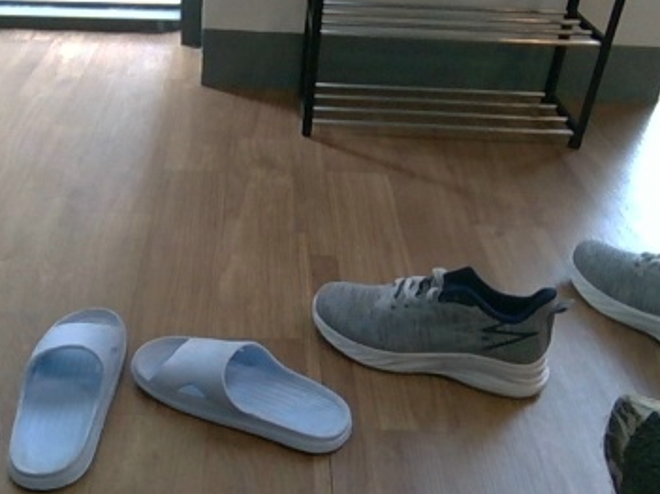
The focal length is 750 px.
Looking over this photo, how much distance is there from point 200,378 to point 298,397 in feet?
0.330

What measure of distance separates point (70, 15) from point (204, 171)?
2.835ft

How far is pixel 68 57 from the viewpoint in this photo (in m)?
1.661

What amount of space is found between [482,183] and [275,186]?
33.1 centimetres

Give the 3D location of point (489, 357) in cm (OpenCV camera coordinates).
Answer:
(16.5, 11.7, 81.9)

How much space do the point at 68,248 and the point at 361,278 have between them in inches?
15.42

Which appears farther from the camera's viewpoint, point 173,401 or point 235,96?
point 235,96

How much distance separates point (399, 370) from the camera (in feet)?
2.734

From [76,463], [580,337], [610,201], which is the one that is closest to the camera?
[76,463]

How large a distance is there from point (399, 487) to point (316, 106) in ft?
3.055

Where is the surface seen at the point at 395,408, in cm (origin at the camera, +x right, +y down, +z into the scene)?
(6.6, 16.7, 79.0)

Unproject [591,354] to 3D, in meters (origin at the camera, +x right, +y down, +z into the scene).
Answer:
(0.289, 0.121, 0.886)

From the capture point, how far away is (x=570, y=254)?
1060 mm

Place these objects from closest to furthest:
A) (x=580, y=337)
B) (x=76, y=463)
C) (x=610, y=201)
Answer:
(x=76, y=463) < (x=580, y=337) < (x=610, y=201)

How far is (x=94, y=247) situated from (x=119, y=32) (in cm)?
103.4

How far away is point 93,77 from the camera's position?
1.546m

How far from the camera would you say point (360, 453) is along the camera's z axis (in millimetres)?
738

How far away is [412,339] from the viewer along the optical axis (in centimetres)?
82.5

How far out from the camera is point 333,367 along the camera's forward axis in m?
0.827

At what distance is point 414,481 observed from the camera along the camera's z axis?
0.718 m

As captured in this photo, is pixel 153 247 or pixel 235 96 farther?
pixel 235 96

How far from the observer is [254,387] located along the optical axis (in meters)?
0.755
